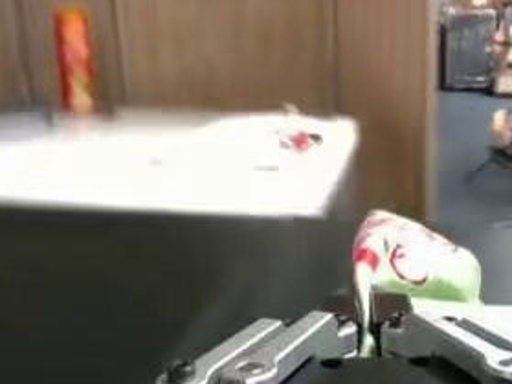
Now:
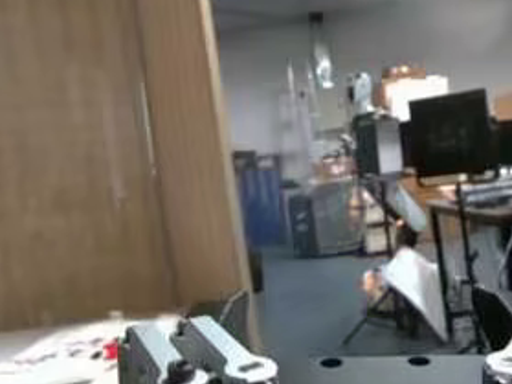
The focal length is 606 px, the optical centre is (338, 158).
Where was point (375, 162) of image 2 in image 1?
out of view
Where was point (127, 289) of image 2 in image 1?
[291, 88]
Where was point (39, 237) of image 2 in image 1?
[212, 22]
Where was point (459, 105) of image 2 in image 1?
out of view
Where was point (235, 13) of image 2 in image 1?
out of view
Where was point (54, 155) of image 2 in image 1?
out of view
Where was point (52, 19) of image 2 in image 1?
out of view
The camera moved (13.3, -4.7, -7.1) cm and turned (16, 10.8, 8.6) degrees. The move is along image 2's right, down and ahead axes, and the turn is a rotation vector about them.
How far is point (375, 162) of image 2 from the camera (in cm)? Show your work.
Same point in image 1: out of view, so can't triangulate
Depth ≈ 318.4 cm
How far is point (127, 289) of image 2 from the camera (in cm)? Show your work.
Same point in image 1: (291, 88)
Lens distortion: small
Without the rotation = (291, 88) rotated by (-16, -10.8, -8.6) degrees = (174, 276)
Shift in x = 174 − 127 = 47 px
Pixels from centre = 174 − 338 = -164 px
Depth = (focal length × move right − pixels from centre × move ahead) / shift = (606 × 13.3 − (-164) × (-7.1)) / 47 = (8059.8 − 1164.4) / 47 = 6895.4 / 47 = 146.7 cm
